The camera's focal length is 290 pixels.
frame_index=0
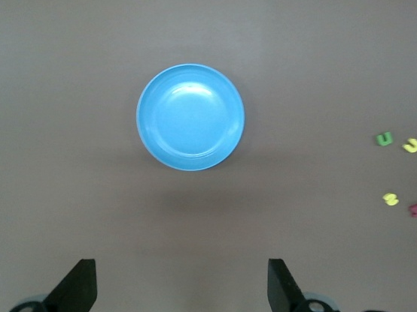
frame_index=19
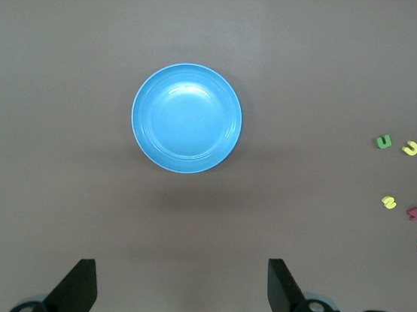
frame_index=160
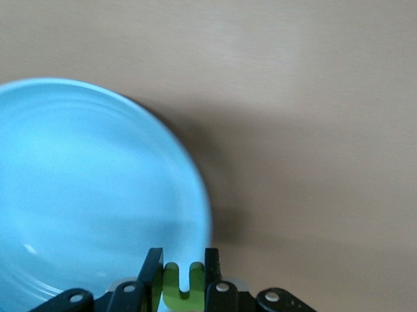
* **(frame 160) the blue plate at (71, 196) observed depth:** 0.22 metres
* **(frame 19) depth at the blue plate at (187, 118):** 0.54 metres
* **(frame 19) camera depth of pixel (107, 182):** 0.57 metres
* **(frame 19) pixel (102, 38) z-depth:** 0.51 metres
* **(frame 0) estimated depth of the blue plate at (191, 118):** 0.56 metres
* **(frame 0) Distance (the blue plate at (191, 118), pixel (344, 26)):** 0.32 metres
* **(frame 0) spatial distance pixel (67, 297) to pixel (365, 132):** 0.58 metres
